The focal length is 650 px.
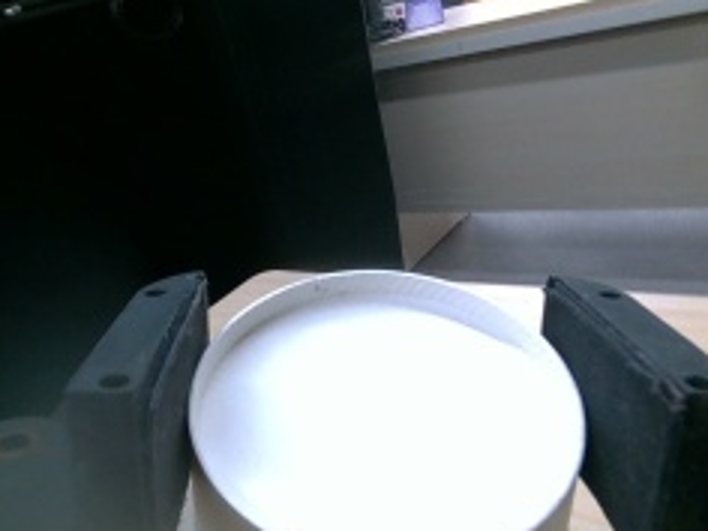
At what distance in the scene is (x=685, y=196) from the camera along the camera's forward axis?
146.9 centimetres

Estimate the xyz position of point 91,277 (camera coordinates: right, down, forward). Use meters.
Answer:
(-0.495, 0.023, 1.201)

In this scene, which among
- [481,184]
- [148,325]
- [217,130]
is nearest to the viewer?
[148,325]

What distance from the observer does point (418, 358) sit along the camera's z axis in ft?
0.305

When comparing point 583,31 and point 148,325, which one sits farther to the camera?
point 583,31

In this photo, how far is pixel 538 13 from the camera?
4.752 feet

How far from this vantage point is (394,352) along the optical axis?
0.307ft

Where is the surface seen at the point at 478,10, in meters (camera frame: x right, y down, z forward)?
(0.324, -0.669, 1.746)

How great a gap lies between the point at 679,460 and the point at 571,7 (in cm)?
150.6

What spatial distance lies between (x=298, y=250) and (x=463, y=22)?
69.6cm

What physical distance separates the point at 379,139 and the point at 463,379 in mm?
1368

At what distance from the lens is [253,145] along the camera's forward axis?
1.400 meters

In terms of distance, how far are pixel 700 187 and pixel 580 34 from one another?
16.43 inches

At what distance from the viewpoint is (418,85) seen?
1699 mm

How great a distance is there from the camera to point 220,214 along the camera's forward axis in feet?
4.464

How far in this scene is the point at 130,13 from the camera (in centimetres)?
132.2

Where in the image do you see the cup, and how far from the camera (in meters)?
(388, 475), 0.077 meters

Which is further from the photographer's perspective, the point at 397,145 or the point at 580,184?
the point at 397,145
